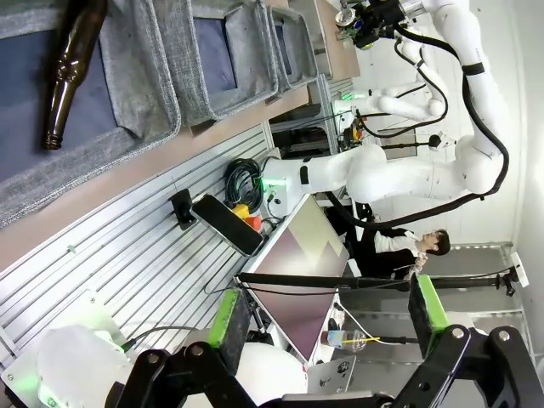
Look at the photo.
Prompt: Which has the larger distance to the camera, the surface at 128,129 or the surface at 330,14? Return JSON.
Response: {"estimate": "surface at 330,14"}

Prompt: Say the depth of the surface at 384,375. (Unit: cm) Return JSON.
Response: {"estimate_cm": 244.3}

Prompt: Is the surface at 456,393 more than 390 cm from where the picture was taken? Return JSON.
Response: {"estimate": false}

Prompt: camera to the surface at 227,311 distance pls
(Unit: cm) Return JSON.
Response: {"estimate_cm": 12.5}

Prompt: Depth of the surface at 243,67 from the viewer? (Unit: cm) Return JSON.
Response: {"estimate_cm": 62.2}

